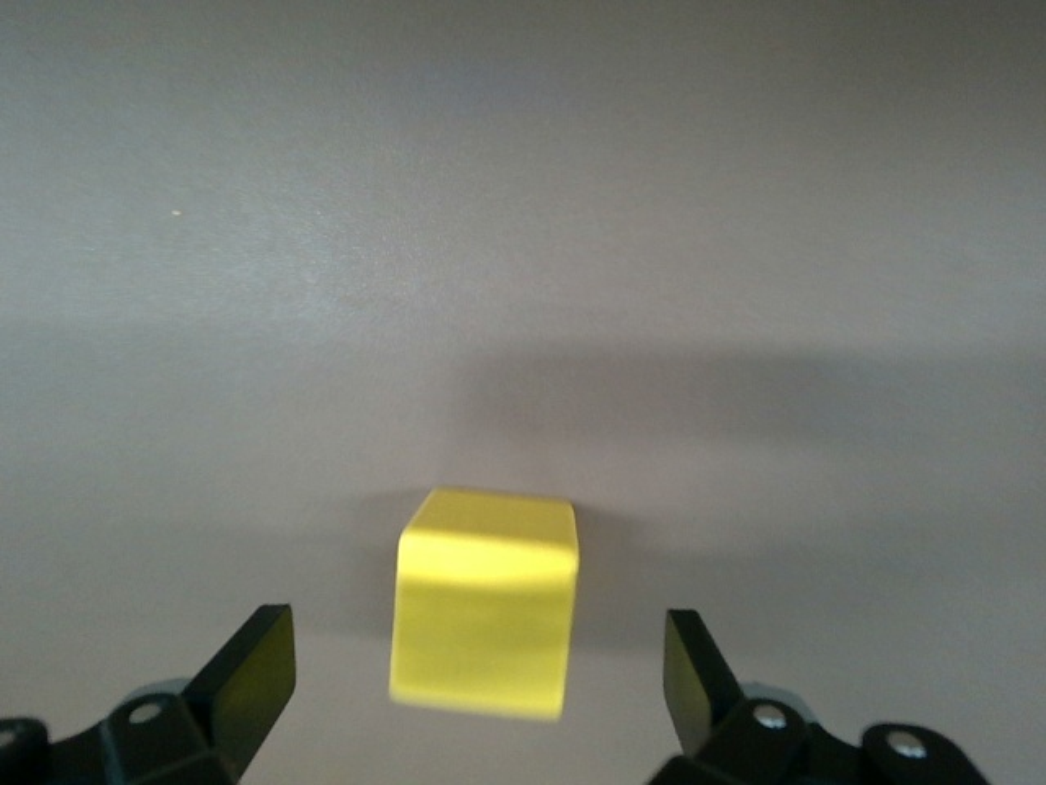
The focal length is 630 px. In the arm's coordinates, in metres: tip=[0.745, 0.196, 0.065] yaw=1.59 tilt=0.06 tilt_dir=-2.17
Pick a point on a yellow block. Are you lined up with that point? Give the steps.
Yellow block: at (486, 602)
Going straight down, the gripper lands at: (487, 616)
Offset right in the image ~ -0.001 m
Offset up in the image ~ 0.004 m
Image right, in the arm's axes = (cos(yaw), sin(yaw)) = (cos(1.59), sin(1.59)) = (-0.019, 1.000)
Image up, in the arm's axes = (-sin(yaw), cos(yaw)) = (-1.000, -0.019)
Move = offset right * image right + offset up * image up = -0.001 * (-0.019, 1.000) + 0.004 * (-1.000, -0.019) = (-0.004, -0.001) m
Goal = tip + move = (0.745, 0.196) + (-0.004, -0.001) = (0.741, 0.195) m
Length of the move = sqrt((-0.004)**2 + (-0.001)**2) = 0.004 m
Lined up (within 0.02 m)? 0.004 < 0.02, so yes
